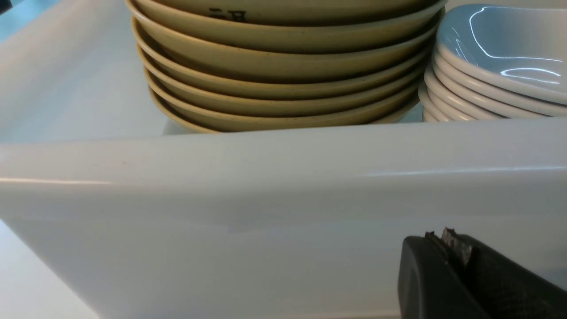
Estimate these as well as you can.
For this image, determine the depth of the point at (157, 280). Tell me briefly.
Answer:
About 17.9 cm from the camera.
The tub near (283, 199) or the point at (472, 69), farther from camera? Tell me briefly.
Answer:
Looks like the point at (472, 69).
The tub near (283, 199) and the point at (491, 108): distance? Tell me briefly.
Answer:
Approximately 12.3 cm.
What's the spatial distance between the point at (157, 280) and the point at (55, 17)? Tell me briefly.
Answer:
Just about 19.3 cm.
